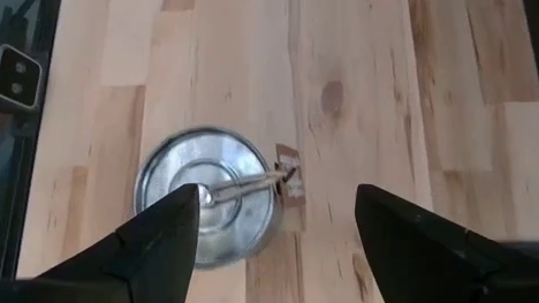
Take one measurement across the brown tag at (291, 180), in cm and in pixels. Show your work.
Real size: about 4.4 cm
Opposite edges: (289, 148), (293, 207)
Size in the image = sqrt((293 - 289)^2 + (207 - 148)^2) = 59 px
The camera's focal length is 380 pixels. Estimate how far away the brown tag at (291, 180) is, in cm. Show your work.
Depth = focal length * real size / size in the image = 380 * 4.4 / 59 = 28.3 cm
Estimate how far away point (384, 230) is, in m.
0.088
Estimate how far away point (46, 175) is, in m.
0.313
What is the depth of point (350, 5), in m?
0.312
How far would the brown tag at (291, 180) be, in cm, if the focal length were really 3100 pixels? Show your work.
Depth = focal length * real size / size in the image = 3100 * 4.4 / 59 = 231.2 cm
